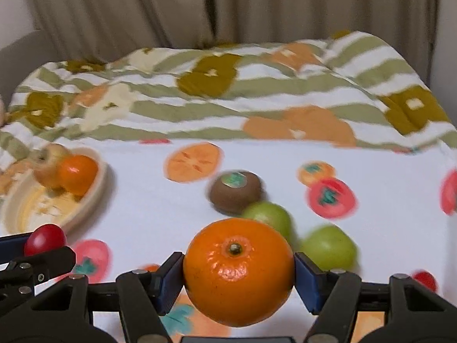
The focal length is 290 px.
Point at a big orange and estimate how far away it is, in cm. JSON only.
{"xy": [239, 265], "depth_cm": 11.6}
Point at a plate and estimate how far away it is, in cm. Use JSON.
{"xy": [29, 207], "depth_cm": 39.0}
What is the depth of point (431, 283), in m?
0.205
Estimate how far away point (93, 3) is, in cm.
122.0
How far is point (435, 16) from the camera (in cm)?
88.1
